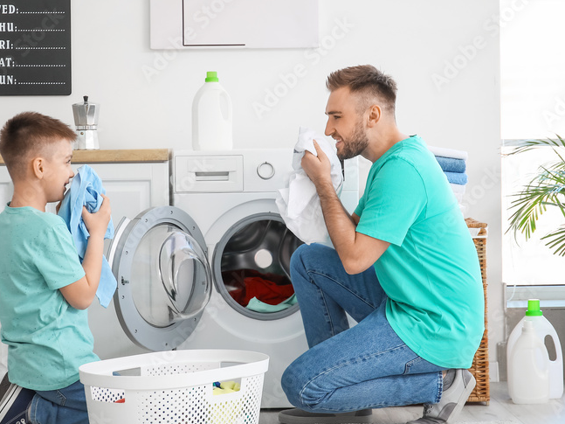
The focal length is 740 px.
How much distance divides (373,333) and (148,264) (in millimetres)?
647

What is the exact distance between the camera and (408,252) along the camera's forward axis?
1.96 m

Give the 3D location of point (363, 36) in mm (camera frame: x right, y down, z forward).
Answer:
(314, -681, 2874)

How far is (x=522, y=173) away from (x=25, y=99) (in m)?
1.99

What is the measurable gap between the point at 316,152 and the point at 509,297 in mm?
1361

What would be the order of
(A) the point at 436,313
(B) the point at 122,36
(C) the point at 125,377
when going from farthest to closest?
(B) the point at 122,36 > (A) the point at 436,313 > (C) the point at 125,377

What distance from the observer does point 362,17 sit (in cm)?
287

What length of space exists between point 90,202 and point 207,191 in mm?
444

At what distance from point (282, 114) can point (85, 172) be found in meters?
1.10

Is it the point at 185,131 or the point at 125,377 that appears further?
the point at 185,131

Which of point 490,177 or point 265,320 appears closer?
point 265,320

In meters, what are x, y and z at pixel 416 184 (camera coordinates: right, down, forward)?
(0.34, -0.07, 1.89)

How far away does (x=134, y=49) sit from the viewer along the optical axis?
2.82 meters

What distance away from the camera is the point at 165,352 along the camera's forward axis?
2.05 metres

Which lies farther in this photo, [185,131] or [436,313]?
[185,131]

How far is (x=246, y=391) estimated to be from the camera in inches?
71.7

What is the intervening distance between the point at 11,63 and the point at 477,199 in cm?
187

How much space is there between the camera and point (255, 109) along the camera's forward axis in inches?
112

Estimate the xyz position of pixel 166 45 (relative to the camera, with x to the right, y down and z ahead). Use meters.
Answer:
(-0.45, -0.64, 2.80)

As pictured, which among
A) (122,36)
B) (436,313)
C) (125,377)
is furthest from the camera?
(122,36)

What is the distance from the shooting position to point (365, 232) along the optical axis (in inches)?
73.5

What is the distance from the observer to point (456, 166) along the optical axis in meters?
2.32

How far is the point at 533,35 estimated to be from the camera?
305 centimetres
